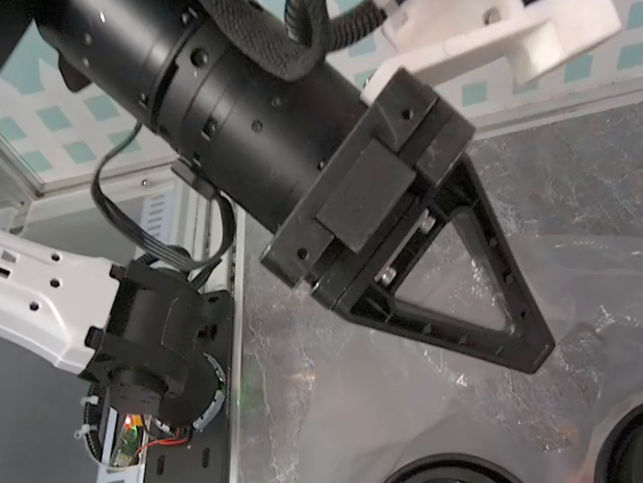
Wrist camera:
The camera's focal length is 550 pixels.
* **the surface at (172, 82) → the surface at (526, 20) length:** 116 mm
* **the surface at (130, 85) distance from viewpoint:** 182 mm
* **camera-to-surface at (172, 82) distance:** 177 mm
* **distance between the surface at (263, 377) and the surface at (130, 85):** 343 mm
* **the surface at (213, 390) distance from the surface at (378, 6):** 349 mm
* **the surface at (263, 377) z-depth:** 485 mm
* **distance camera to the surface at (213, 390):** 458 mm
